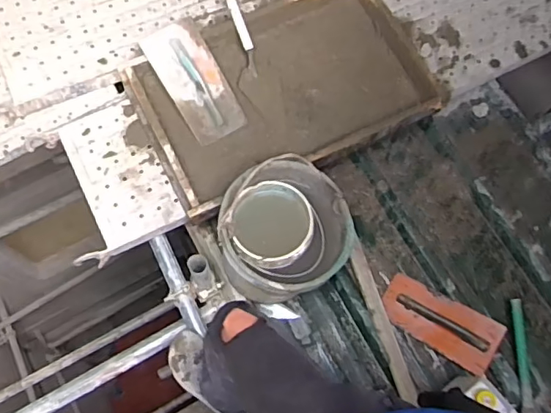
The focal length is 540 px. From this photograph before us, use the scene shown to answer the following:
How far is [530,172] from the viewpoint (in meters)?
1.706

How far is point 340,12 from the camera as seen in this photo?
1.666m

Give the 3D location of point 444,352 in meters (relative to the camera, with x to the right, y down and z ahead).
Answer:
(0.464, 0.402, 1.506)

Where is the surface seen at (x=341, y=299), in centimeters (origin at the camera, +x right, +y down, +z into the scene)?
(18.6, 26.6, 154.5)

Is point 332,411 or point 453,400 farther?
point 453,400

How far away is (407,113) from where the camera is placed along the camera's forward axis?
149.1cm

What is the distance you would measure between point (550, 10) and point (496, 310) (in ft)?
3.277

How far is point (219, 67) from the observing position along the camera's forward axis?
152.5cm

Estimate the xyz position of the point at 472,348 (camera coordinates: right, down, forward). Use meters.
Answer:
(0.535, 0.387, 1.488)

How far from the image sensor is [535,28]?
69.77 inches

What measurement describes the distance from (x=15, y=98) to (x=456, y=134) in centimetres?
133.5

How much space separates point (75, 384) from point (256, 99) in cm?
94.3

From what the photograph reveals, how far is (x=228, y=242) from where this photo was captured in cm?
124.1

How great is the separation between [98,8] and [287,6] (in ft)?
1.916

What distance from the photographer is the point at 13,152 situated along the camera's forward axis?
1.516 metres

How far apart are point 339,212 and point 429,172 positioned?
1.638ft

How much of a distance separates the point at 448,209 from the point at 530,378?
509mm

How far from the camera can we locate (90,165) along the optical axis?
1.491 m

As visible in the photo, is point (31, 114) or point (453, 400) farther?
point (31, 114)

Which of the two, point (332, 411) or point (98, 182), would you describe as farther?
point (98, 182)

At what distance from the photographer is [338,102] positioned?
1.605m

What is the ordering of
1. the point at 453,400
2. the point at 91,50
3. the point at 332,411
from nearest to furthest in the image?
the point at 332,411 < the point at 453,400 < the point at 91,50

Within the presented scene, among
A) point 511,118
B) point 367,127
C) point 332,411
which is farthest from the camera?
point 511,118
